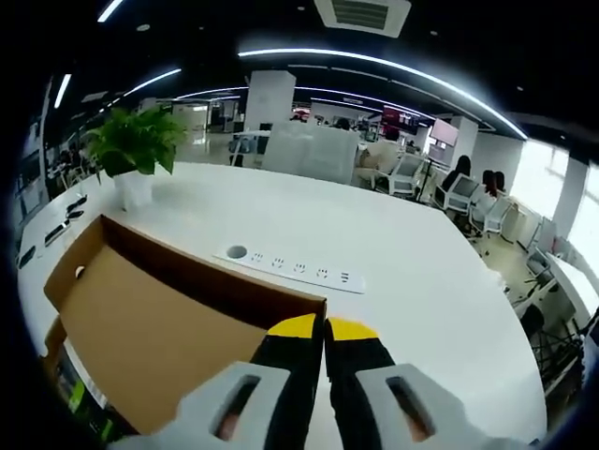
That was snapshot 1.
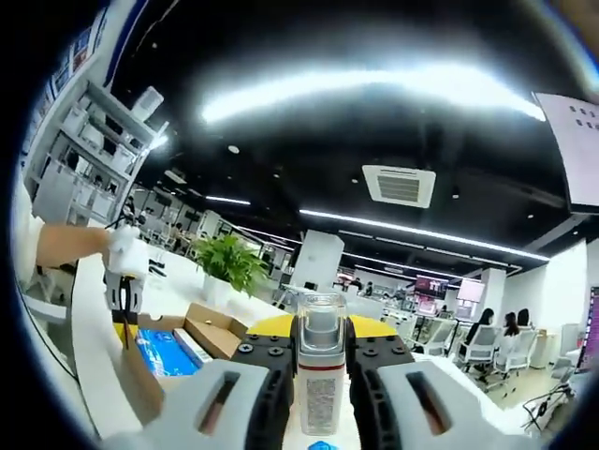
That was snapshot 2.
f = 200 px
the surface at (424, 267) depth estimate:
468cm
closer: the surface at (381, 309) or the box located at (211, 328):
The box located at (211, 328)
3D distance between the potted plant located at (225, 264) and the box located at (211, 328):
44cm
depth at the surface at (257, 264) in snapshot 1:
35cm
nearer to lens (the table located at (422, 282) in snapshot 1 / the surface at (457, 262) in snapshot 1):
The table located at (422, 282) in snapshot 1
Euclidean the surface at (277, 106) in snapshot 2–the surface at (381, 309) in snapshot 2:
238cm
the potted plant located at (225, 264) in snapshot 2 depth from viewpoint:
78cm
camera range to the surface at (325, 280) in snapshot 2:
528cm
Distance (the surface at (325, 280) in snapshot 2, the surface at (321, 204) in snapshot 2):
226cm
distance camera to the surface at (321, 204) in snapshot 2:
413cm
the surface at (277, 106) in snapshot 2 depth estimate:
205cm
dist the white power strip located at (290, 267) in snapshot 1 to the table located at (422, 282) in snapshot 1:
28cm
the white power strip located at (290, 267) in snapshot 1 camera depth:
36cm
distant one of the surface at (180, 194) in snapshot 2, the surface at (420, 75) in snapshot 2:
The surface at (180, 194) in snapshot 2
